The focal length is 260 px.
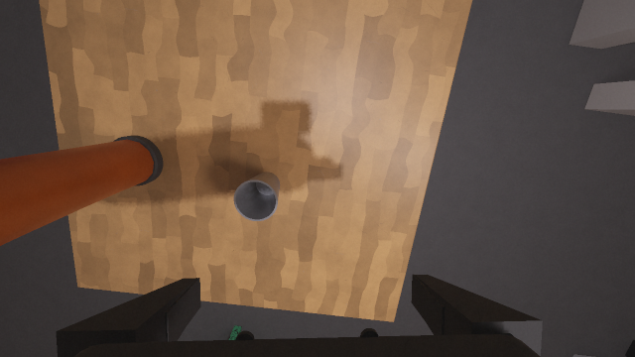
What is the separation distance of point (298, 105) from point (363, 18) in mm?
172

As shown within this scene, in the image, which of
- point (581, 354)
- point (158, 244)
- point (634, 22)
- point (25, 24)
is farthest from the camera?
point (581, 354)

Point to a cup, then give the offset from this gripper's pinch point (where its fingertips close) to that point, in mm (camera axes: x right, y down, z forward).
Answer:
(258, 196), offset (-103, -18, 356)

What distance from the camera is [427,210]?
1.228m

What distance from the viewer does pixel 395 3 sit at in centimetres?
41.2

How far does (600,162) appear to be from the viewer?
45.64 inches

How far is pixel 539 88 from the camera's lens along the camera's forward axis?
42.60 inches

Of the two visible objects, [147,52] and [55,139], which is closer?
[147,52]

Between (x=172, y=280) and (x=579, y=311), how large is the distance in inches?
75.75

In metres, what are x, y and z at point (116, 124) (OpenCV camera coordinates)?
(-0.357, -0.096, 0.465)

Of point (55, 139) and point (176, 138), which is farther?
point (55, 139)

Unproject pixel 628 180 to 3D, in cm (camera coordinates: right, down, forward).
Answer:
(140.2, 1.1, 118.0)

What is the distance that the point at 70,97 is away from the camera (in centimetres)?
45.4

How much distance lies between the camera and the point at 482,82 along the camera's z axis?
107.8 centimetres

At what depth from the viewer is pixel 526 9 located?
39.67 inches

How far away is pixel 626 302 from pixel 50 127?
290.0 cm

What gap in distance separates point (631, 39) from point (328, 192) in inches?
49.27

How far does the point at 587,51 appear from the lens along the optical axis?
1043 millimetres
